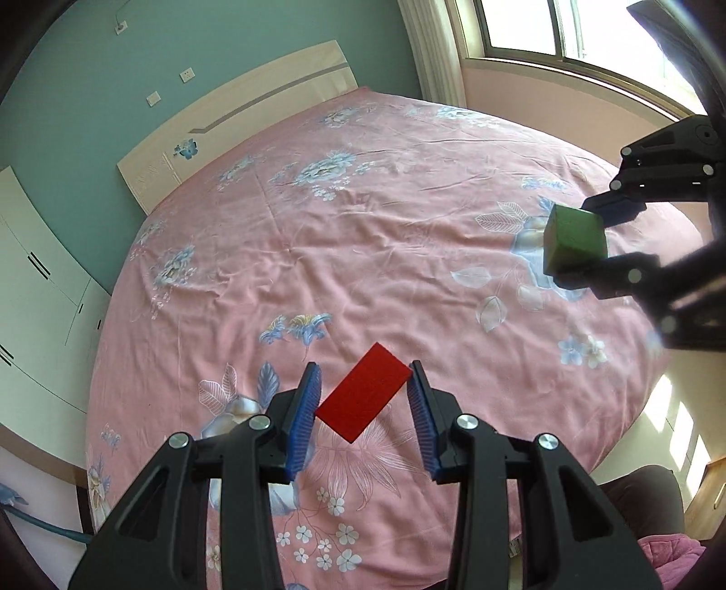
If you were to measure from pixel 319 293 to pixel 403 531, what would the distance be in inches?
15.52

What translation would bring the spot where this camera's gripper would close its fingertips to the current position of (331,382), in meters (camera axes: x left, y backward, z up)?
(0.049, -0.252, -0.081)

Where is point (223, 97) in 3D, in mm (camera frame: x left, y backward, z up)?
(942, -1278, 1343)

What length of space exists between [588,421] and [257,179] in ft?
3.946

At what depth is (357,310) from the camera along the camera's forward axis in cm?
44.2

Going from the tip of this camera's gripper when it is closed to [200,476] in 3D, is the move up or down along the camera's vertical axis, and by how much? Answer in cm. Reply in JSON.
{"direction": "down", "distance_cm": 1.7}

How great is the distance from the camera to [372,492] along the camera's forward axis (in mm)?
268

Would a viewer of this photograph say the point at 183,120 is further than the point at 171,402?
Yes

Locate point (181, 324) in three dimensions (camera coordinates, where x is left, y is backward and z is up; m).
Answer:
(0.442, -0.559, -0.055)

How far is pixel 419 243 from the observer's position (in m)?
0.495

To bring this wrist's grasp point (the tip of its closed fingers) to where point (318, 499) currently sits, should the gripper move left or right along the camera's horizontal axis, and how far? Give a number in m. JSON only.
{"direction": "left", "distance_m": 0.059}

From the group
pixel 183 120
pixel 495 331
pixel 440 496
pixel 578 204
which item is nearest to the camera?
pixel 440 496

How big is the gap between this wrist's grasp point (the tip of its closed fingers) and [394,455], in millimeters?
223

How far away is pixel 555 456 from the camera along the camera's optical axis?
5.6cm

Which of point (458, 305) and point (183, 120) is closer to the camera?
point (458, 305)

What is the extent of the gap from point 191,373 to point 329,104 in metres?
1.747

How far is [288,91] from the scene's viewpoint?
1.442 metres

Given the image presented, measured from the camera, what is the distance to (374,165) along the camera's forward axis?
732mm

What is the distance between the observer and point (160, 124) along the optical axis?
1.193 metres

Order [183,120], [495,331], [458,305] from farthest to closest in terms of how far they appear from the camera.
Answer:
[183,120] → [458,305] → [495,331]

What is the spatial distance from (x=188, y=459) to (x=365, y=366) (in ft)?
0.244

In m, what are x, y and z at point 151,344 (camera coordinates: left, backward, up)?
(0.566, -0.565, -0.114)

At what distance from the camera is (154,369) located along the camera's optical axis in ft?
1.653

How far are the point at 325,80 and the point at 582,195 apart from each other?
183.2 cm

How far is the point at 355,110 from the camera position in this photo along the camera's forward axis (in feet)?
4.098

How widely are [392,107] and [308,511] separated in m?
1.482

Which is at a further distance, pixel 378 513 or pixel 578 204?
pixel 578 204
